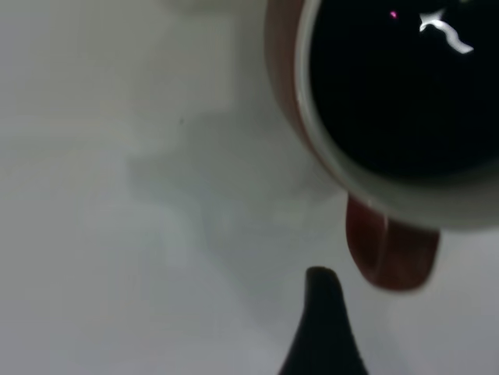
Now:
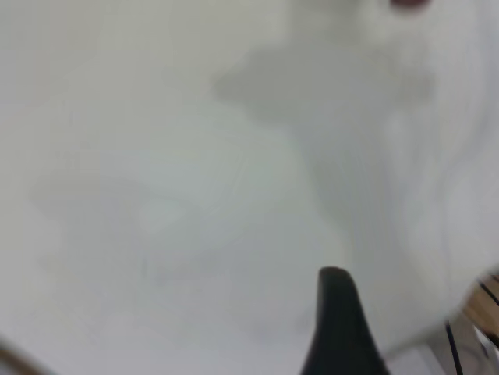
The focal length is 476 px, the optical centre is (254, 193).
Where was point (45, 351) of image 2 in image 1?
out of view
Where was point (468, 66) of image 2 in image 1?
out of view
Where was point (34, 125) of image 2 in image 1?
out of view
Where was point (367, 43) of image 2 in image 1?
out of view
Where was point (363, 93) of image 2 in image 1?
out of view
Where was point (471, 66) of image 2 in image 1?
out of view
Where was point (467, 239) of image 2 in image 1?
out of view
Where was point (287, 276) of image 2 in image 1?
out of view
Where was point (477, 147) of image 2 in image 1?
out of view
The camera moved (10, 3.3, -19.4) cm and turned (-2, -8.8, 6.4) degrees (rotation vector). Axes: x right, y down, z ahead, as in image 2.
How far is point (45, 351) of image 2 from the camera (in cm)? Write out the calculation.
Match in image 1: out of view, so can't triangulate
Estimated depth ≈ 54.6 cm
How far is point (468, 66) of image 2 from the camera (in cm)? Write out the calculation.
Match in image 1: out of view, so can't triangulate
Estimated depth ≈ 35.0 cm
